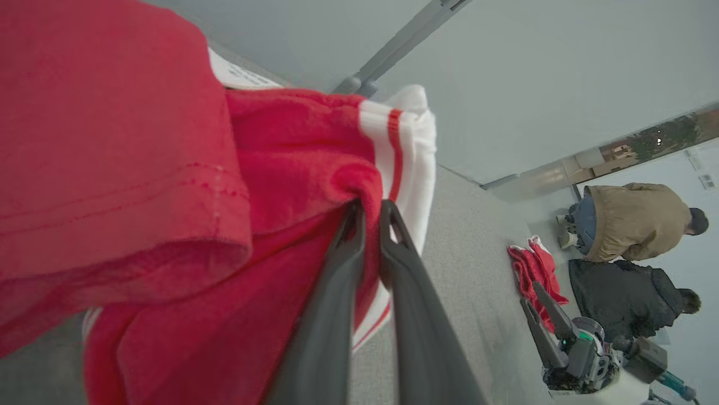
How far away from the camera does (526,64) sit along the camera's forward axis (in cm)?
62.9

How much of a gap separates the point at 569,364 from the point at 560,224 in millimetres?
2514

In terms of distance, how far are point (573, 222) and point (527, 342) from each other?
7.324 ft

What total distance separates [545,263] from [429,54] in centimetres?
48.0

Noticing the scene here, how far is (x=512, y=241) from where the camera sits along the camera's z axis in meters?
0.547

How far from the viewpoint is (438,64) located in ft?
2.021

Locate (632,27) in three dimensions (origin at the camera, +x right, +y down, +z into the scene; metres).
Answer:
(0.579, -0.352, 0.540)

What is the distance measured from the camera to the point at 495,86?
69.1 cm

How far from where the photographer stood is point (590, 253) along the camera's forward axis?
6.408 feet

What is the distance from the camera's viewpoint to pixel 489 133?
89.0 cm

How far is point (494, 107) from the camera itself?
771mm

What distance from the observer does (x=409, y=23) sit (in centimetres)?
51.0

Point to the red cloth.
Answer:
(168, 197)

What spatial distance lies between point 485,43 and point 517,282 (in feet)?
1.597

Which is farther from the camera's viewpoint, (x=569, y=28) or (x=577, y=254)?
(x=577, y=254)

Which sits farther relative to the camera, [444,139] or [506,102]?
[444,139]

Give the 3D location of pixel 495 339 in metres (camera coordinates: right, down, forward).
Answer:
(0.187, 0.199, 0.367)

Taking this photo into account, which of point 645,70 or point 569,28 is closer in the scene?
point 569,28
